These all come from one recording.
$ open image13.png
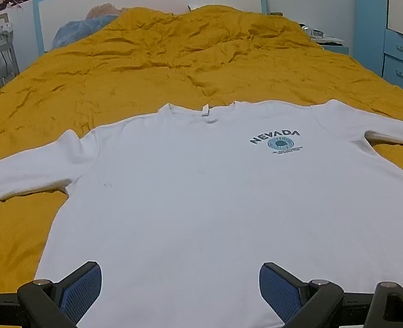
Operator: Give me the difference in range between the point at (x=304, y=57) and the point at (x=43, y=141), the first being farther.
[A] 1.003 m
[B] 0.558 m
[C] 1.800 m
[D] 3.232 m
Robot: [B] 0.558 m
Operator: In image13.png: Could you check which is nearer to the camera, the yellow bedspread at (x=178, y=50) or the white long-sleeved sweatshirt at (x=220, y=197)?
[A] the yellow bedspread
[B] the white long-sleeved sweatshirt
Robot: [B] the white long-sleeved sweatshirt
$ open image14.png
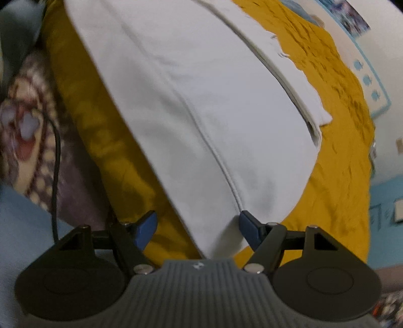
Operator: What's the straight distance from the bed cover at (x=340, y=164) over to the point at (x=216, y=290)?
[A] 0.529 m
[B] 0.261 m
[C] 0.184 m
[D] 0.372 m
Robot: [A] 0.529 m
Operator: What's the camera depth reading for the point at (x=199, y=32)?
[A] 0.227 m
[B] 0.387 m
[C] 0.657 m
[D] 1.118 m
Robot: [A] 0.227 m
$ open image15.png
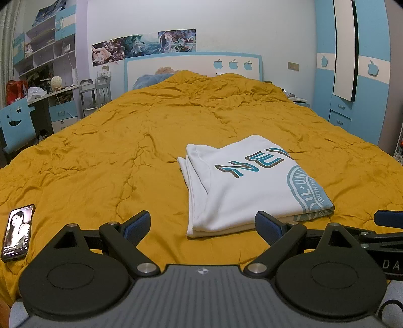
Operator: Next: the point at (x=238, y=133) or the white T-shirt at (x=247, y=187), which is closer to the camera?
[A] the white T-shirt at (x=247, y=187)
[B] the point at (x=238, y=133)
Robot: [A] the white T-shirt at (x=247, y=187)
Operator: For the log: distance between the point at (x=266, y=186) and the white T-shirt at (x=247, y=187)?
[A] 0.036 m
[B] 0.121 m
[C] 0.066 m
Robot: [A] 0.036 m
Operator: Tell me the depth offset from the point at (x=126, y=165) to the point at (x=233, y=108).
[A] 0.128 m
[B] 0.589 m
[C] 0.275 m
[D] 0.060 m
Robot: [B] 0.589 m
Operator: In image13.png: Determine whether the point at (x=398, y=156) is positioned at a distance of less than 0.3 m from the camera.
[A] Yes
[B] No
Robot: [B] No
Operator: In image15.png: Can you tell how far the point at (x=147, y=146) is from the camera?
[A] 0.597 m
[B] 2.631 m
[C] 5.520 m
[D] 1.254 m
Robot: [A] 0.597 m
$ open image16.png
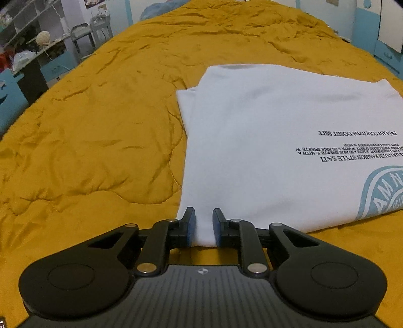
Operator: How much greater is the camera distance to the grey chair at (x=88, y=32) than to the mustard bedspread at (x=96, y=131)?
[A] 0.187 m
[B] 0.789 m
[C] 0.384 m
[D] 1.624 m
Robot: [B] 0.789 m
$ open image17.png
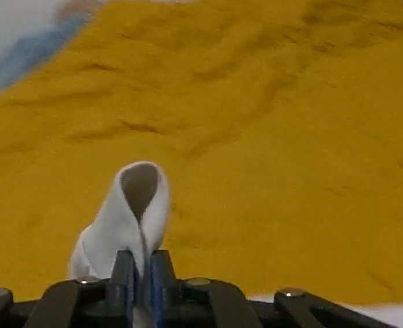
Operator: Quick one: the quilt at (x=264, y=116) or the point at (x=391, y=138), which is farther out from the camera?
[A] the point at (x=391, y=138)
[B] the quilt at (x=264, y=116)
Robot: [B] the quilt at (x=264, y=116)
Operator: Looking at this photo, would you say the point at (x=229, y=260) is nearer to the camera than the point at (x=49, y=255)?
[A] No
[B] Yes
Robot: [B] Yes
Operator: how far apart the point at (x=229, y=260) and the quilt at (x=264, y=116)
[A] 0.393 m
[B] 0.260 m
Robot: [A] 0.393 m
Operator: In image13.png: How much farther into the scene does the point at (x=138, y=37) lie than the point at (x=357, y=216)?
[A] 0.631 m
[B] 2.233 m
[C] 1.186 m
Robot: [C] 1.186 m
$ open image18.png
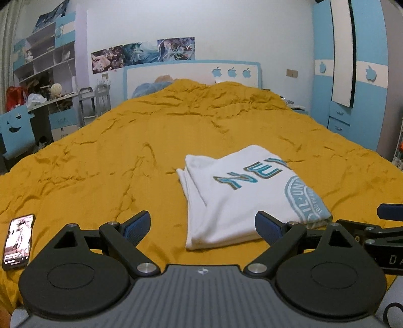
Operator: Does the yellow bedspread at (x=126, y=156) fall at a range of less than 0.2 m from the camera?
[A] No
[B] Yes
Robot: [A] No
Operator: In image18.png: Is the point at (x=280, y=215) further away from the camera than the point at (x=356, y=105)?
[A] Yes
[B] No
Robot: [B] No
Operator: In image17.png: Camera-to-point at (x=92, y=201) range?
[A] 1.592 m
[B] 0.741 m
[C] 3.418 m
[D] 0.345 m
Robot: [B] 0.741 m
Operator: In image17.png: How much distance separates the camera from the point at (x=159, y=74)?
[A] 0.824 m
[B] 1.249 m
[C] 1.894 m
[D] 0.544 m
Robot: [B] 1.249 m
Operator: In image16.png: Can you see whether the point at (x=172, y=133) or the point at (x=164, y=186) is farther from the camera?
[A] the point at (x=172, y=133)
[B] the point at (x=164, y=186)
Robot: [A] the point at (x=172, y=133)
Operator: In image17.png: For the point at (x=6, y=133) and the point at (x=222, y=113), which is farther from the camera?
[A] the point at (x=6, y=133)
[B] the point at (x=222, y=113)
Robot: [A] the point at (x=6, y=133)
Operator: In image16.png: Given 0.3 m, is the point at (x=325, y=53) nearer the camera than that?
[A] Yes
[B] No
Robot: [B] No
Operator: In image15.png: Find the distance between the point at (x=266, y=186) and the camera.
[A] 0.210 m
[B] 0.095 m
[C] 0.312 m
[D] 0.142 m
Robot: [C] 0.312 m
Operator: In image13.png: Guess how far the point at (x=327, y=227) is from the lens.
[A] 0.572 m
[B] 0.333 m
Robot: [B] 0.333 m
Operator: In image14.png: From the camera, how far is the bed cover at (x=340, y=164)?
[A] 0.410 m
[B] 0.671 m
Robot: [A] 0.410 m
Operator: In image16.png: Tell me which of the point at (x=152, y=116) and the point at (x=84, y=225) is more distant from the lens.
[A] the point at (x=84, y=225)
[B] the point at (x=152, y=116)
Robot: [B] the point at (x=152, y=116)
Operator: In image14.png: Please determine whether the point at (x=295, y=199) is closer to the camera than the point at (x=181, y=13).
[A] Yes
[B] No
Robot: [A] Yes
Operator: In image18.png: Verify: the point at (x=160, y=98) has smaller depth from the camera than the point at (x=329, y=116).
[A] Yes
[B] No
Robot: [A] Yes
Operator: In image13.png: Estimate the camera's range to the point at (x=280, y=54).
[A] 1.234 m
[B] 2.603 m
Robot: [A] 1.234 m
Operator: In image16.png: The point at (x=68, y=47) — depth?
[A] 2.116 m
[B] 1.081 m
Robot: [B] 1.081 m
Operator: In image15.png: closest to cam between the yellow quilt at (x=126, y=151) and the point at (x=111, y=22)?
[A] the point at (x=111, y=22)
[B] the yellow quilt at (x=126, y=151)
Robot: [B] the yellow quilt at (x=126, y=151)
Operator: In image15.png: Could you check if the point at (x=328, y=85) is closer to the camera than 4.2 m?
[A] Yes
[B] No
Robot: [A] Yes
